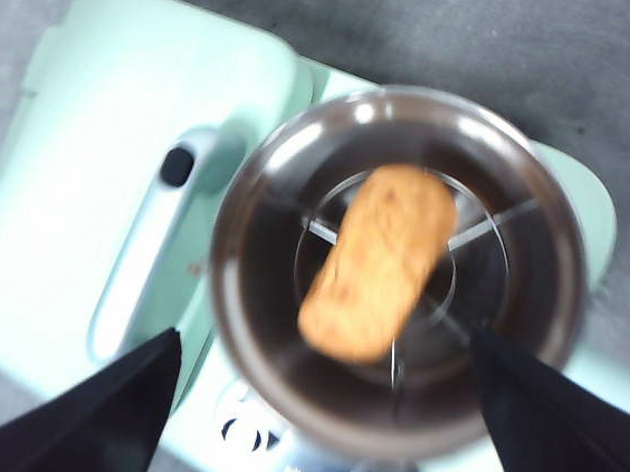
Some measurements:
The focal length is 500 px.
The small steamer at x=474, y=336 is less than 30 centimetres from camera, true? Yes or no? Yes
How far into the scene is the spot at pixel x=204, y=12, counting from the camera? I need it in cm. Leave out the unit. 29.3
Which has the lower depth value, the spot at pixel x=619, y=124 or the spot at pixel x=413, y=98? spot at pixel x=413, y=98
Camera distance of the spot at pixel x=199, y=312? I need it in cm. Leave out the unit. 30.0
